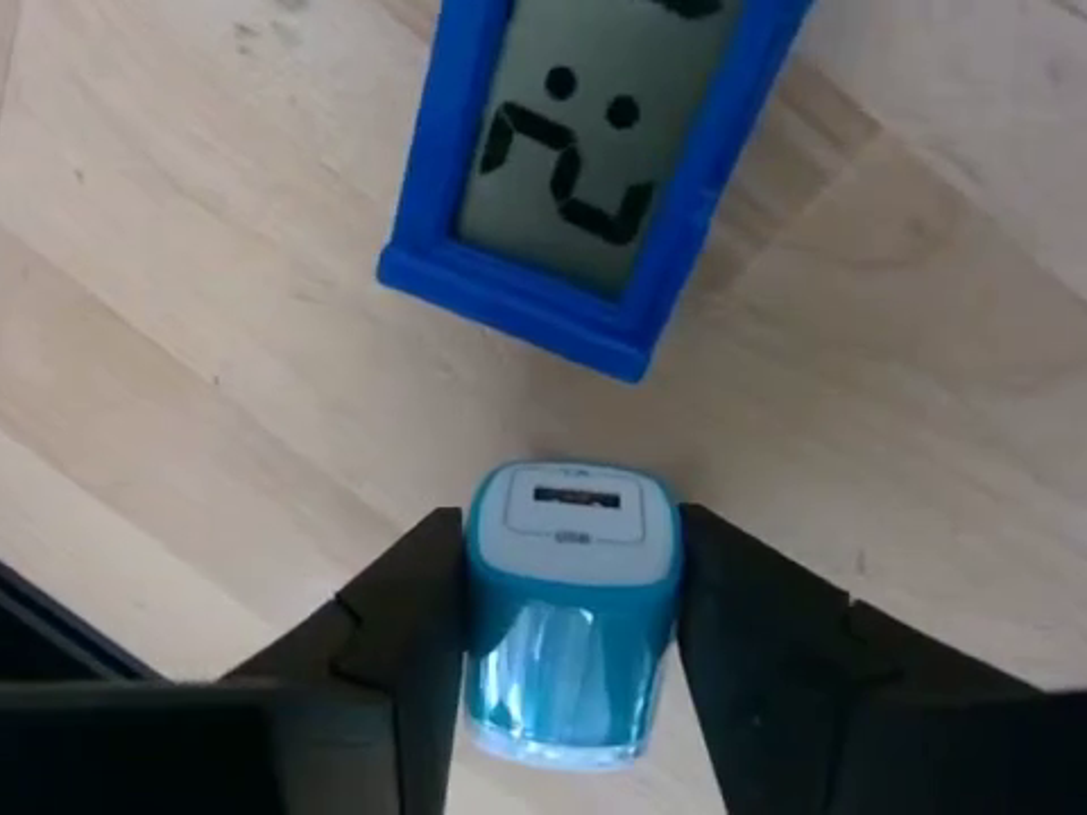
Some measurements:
Tell me how wide the teal charger near (571, 612) is. Give it in cm. Tell me briefly. Just about 2.5 cm.
How long is the teal charger near (571, 612) in actual size, in cm? Tell me briefly. Somewhere around 4.0 cm.
what is distance of the teal charger near (571, 612) to the camera
Give it in cm. Tell me briefly. The camera is 8.7 cm from the teal charger near (571, 612).
